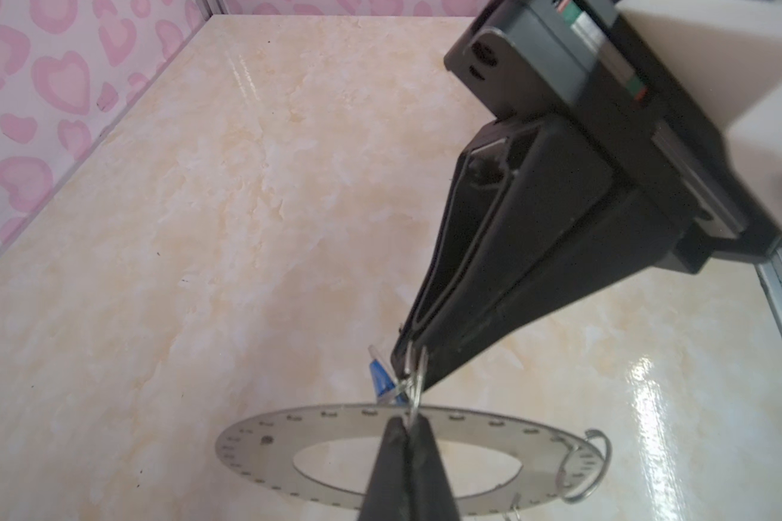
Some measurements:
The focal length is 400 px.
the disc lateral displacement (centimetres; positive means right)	-2
